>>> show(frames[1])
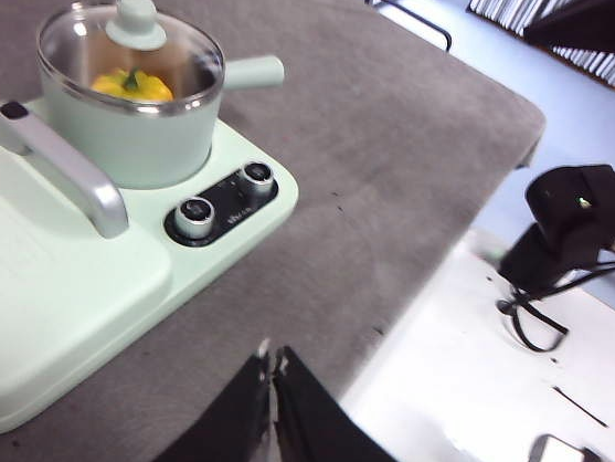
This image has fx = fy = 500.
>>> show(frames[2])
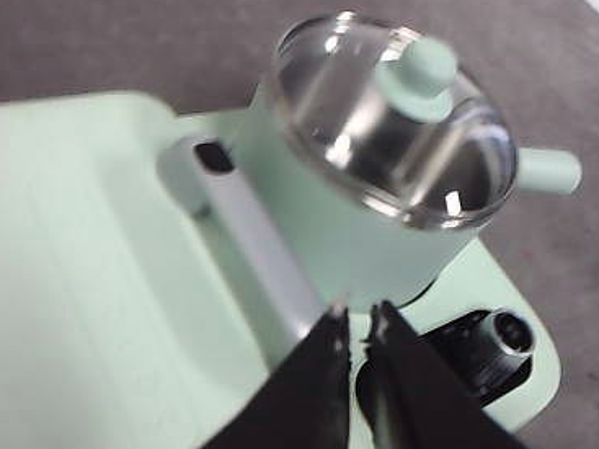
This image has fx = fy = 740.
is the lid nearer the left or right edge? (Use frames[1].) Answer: left
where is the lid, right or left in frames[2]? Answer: right
